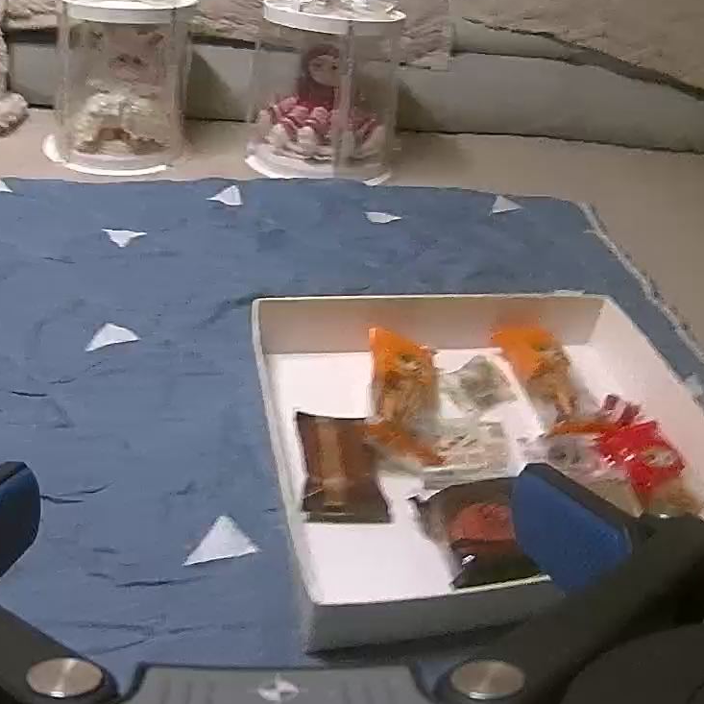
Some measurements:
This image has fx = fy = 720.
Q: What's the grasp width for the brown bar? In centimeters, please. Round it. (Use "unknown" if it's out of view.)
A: 5 cm
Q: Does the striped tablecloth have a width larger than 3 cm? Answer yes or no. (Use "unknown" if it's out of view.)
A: unknown
